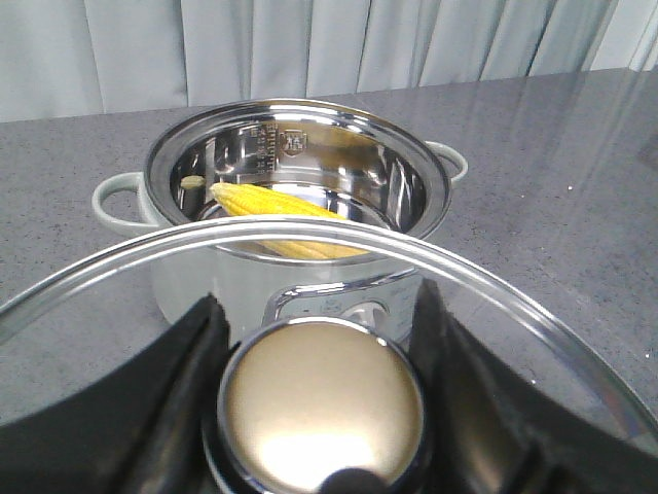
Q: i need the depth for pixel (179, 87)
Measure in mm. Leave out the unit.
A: 724
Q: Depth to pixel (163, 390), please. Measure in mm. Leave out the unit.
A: 81
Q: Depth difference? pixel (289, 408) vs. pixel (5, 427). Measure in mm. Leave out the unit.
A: 25
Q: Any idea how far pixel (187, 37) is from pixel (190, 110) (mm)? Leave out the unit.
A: 103
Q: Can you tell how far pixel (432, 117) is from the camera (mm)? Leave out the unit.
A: 806
